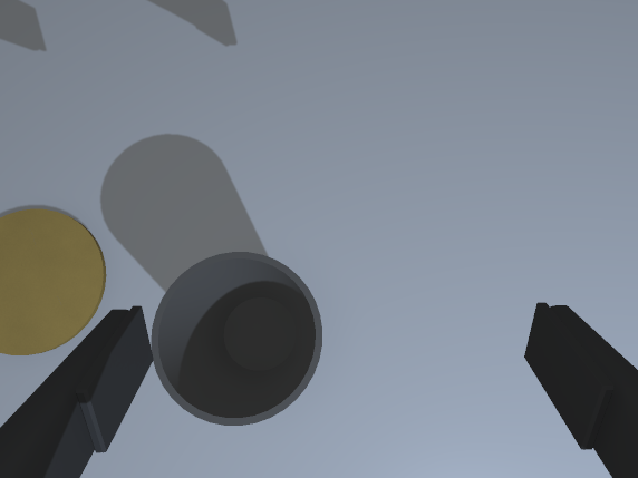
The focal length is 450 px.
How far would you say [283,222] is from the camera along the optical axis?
0.958 ft

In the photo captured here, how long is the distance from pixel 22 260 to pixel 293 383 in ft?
0.657

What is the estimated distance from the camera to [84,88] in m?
0.307

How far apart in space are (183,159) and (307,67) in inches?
4.25

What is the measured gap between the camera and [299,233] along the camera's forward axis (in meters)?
0.291

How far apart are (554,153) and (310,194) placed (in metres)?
0.171

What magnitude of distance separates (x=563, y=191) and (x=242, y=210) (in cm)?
21.6

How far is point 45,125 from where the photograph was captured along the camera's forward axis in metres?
0.302

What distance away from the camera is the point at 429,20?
32.4cm

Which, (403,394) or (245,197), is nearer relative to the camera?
(403,394)

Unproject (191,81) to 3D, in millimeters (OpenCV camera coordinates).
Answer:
(-89, -109, 310)

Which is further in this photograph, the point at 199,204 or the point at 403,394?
the point at 199,204

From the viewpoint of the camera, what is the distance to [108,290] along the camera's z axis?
0.281m

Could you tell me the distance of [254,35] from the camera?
31.9cm

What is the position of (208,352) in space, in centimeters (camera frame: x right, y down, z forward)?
(-6.0, 6.1, 23.9)

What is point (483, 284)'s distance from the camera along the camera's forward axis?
0.287m

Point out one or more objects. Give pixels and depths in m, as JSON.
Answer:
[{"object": "coaster", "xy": [31, 282], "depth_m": 0.276}, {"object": "cup", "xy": [237, 339], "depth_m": 0.272}]
